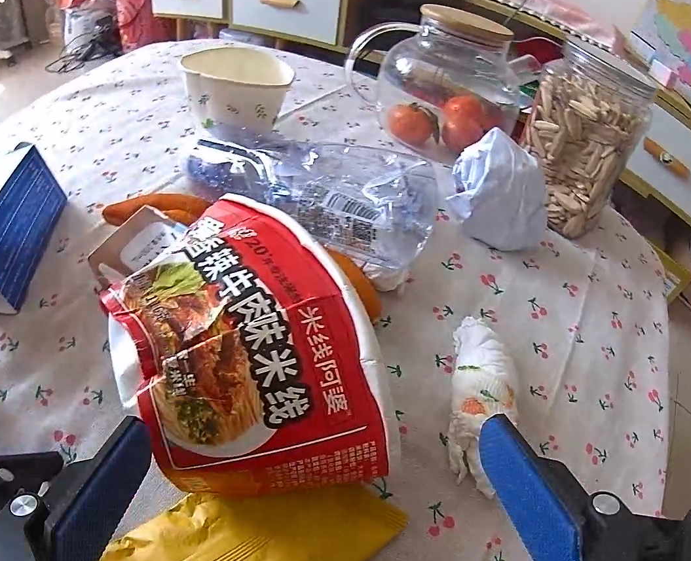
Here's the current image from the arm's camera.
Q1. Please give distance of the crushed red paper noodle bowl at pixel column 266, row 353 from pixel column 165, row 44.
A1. about 59.3 cm

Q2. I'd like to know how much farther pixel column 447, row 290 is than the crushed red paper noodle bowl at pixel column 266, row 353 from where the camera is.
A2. about 12.3 cm

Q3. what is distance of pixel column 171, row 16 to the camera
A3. about 105.2 cm

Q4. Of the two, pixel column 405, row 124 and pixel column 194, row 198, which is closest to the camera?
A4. pixel column 194, row 198

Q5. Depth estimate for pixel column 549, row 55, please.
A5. about 69.0 cm

